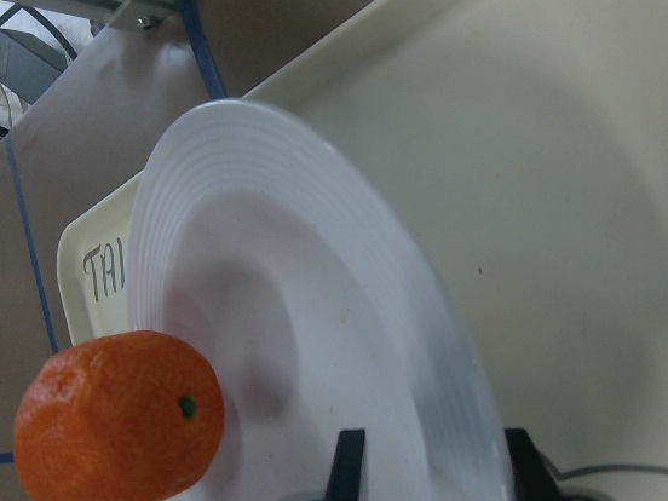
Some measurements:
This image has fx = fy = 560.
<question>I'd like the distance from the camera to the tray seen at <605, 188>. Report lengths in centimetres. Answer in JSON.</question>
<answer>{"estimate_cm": 16.6}</answer>
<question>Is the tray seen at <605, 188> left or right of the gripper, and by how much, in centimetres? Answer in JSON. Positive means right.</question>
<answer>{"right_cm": 5.2}</answer>
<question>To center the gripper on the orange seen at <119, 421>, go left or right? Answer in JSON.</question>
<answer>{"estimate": "left"}</answer>
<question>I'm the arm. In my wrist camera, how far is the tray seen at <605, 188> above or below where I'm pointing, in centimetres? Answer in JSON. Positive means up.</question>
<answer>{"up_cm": 7.8}</answer>
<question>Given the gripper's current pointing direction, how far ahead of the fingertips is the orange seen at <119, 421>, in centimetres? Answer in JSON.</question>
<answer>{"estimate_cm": 4.6}</answer>
